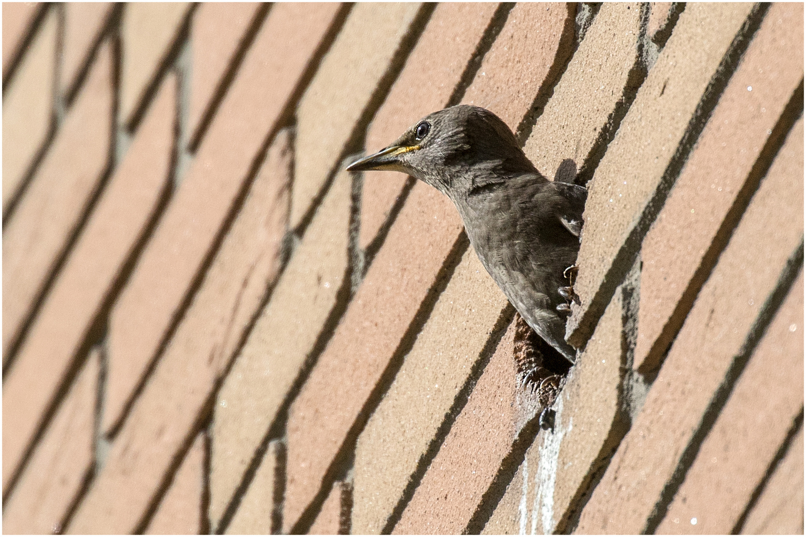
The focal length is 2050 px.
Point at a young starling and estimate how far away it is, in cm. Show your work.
Position in the image: (500, 209)
Opposite edges: (427, 117), (574, 356)
Size in the image = sqrt((574 - 427)**2 + (356 - 117)**2) = 281 px
Actual size ~ 9.2 cm
Distance = focal length * actual size / size in the image = 2050 * 9.2 / 281 = 67.1 cm
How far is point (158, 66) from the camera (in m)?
0.873
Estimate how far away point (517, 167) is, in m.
0.681
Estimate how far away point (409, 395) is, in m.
0.670
